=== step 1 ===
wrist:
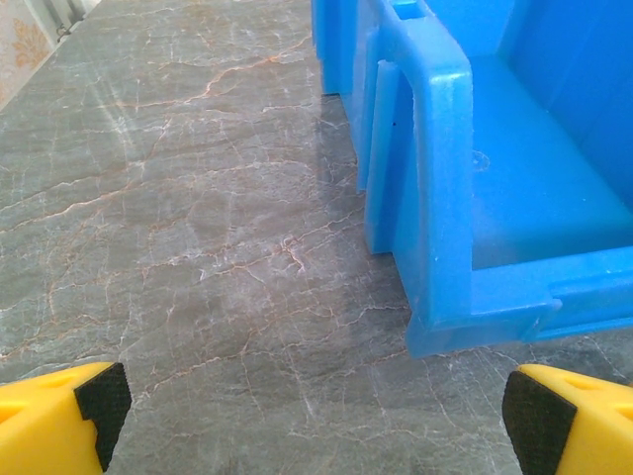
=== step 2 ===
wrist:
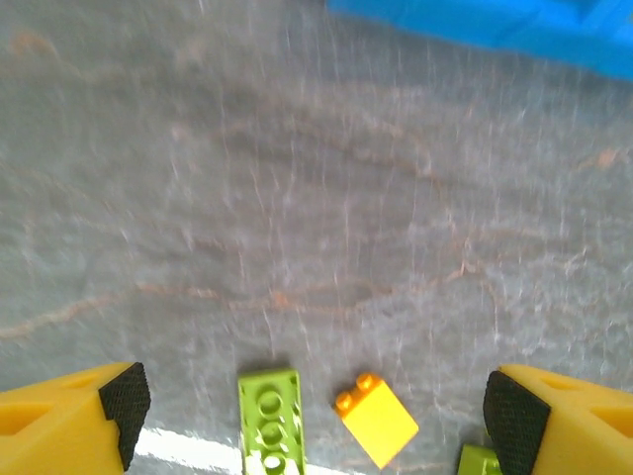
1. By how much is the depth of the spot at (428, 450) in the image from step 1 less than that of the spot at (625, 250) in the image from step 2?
6.0 inches
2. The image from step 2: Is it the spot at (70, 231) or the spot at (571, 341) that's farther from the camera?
The spot at (571, 341)
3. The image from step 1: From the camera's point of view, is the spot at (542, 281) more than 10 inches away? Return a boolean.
False
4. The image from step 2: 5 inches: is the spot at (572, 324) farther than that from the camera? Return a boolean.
True
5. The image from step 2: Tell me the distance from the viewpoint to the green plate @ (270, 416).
7.9 inches
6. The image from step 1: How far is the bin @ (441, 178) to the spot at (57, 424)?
3.8 inches
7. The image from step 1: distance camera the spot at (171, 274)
7.5 inches
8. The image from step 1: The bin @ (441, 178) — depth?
3.9 inches
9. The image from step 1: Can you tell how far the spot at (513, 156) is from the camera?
8.9 inches
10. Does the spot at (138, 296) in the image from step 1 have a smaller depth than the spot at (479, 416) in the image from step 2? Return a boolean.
True
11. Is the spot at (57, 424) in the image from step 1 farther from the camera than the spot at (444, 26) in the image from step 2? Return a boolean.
False
